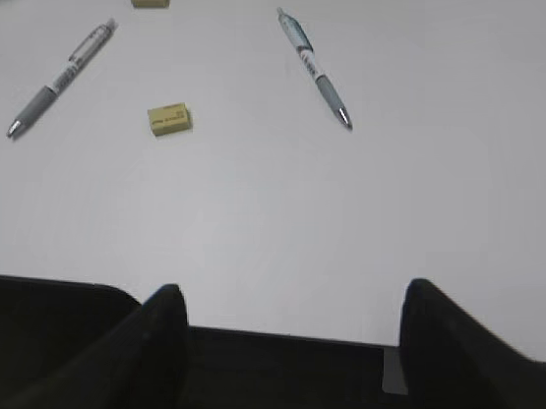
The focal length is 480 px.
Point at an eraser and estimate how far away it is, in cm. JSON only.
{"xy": [171, 118], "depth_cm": 40.7}
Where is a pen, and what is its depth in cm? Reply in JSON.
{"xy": [48, 93], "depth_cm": 42.4}
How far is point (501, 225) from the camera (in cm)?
37.2
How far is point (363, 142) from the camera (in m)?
0.405
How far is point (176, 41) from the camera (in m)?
0.454
